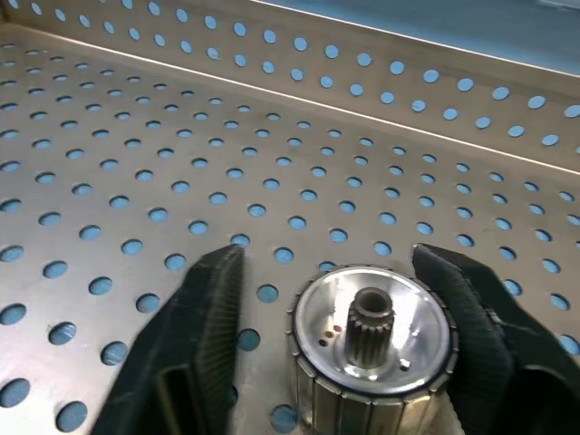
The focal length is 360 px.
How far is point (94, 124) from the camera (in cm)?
15.6
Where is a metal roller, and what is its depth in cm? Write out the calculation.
Position in the image: (372, 331)
Endpoints: (291, 350), (456, 350)
Apparent size = 456 − 291 = 165 px
True size ≈ 3.3 cm
Distance = focal length × true size ÷ apparent size = 360 × 3.3 ÷ 165 = 7.2 cm
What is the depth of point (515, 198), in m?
0.150
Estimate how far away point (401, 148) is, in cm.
16.7
